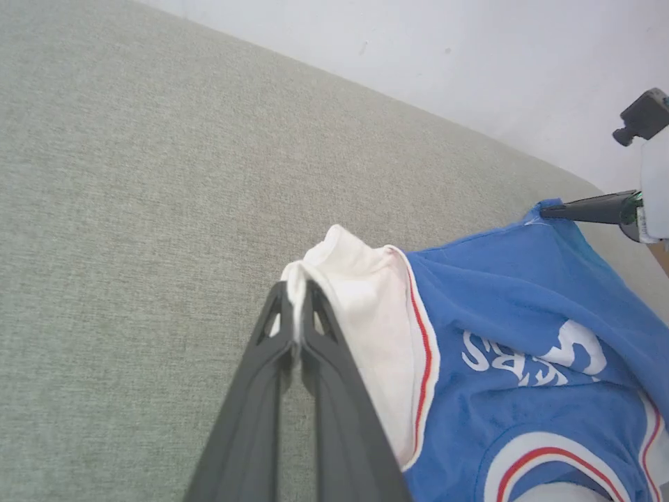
Input: What is the distance between the camera and the point at column 601, row 404, in millimeters?
Output: 266mm
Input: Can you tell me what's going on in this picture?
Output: A gripper in the foreground is pinching the white part of a blue and white shirt on a grey-green surface, while another gripper at the right holds a blue part of it.
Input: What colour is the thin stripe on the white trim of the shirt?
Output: The thin stripe is red.
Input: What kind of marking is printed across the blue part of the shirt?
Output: White lettering
Input: Depth reading at the point at column 548, row 79, in millimeters?
Output: 616mm
Input: In this picture, how far from the camera is the point at column 399, row 165, in millimeters?
Output: 326mm
Input: Which has the larger depth value, the cloth at column 525, row 334 or the white wall at column 491, row 63?
Output: The white wall
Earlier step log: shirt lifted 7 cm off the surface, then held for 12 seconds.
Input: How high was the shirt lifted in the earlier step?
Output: 7 cm
